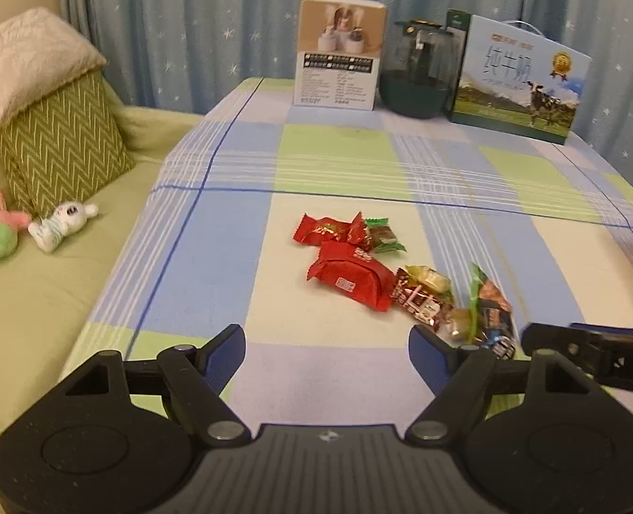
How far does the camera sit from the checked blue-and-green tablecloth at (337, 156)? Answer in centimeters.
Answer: ~41.7 cm.
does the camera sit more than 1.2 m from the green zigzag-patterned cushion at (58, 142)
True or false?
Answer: False.
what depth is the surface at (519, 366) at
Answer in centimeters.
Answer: ~8.5 cm.
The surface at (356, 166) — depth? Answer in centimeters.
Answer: ~40.1 cm.
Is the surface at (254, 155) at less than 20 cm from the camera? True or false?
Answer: False.
